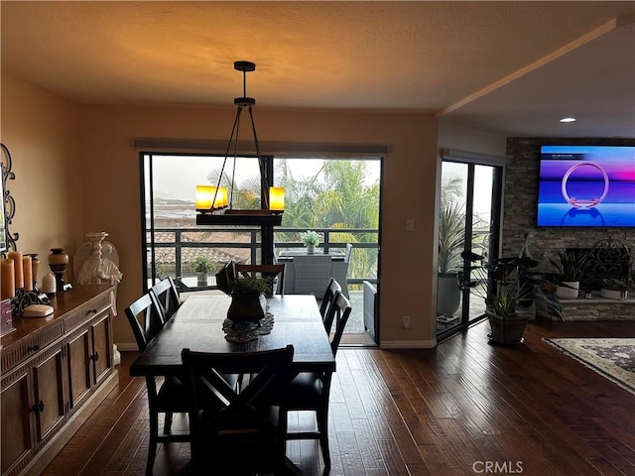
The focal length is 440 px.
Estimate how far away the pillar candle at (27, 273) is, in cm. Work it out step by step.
Opposite edges: (27, 255), (28, 291)
Real size ~ 22.0 cm
Size in the image = sqrt((28 - 27)**2 + (291 - 255)**2) = 36 px
Depth = focal length * real size / size in the image = 440 * 22.0 / 36 = 268.9 cm
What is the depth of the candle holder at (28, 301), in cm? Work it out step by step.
Opposite edges: (11, 302), (50, 302)
Real size ~ 23.1 cm
Size in the image = 50 - 11 = 39 px
Depth = focal length * real size / size in the image = 440 * 23.1 / 39 = 260.6 cm
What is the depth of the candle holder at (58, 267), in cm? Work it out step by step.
Opposite edges: (62, 248), (56, 291)
Real size ~ 31.7 cm
Size in the image = sqrt((62 - 56)**2 + (291 - 248)**2) = 43 px
Depth = focal length * real size / size in the image = 440 * 31.7 / 43 = 324.4 cm
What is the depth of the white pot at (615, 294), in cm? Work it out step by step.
Opposite edges: (599, 293), (627, 296)
Real size ~ 35.5 cm
Size in the image = sqrt((627 - 599)**2 + (296 - 293)**2) = 28 px
Depth = focal length * real size / size in the image = 440 * 35.5 / 28 = 557.9 cm
